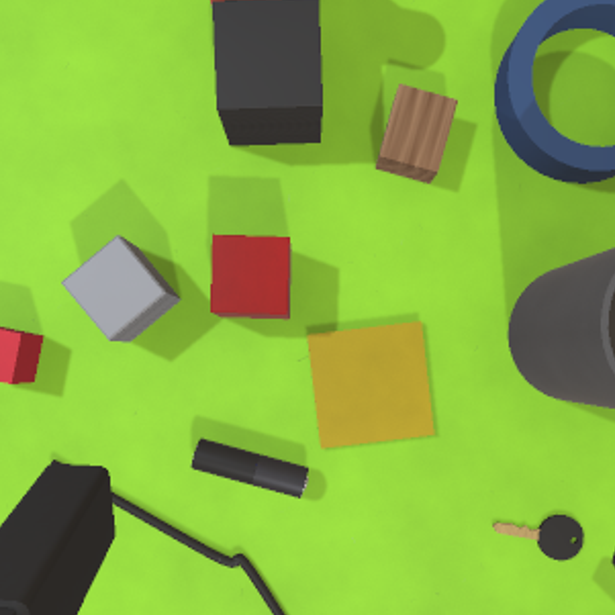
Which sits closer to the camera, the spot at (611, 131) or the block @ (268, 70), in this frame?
block @ (268, 70)

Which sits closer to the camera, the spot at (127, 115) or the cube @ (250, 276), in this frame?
cube @ (250, 276)

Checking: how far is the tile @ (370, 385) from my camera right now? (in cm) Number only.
34.7

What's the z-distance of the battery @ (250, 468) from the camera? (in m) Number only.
0.330

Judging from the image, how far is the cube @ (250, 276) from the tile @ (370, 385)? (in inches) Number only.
3.7

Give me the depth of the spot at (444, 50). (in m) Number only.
0.369

